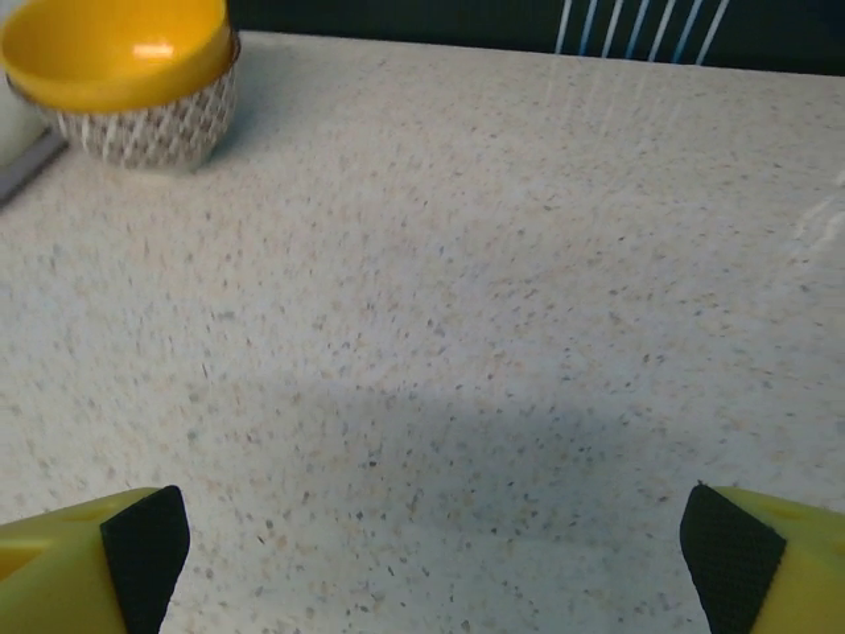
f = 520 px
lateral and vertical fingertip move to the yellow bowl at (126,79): Left by 14 cm / up by 7 cm.
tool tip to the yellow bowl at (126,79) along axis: 19 cm.
